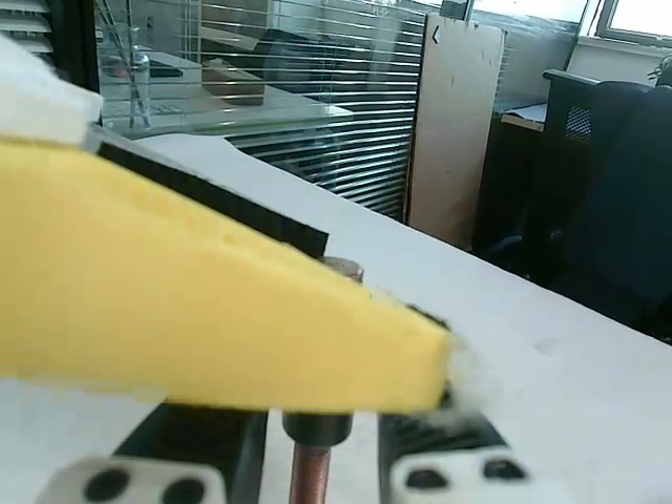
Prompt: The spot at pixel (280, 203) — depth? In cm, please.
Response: ~54.7 centimeters

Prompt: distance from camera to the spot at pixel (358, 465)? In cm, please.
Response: ~25.9 centimeters

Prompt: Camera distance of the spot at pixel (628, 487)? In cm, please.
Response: ~27.3 centimeters

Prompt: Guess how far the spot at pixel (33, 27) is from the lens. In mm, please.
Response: ~599 millimeters

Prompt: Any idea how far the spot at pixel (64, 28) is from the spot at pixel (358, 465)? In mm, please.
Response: ~652 millimeters

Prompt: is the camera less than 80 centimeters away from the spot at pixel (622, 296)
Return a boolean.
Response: true

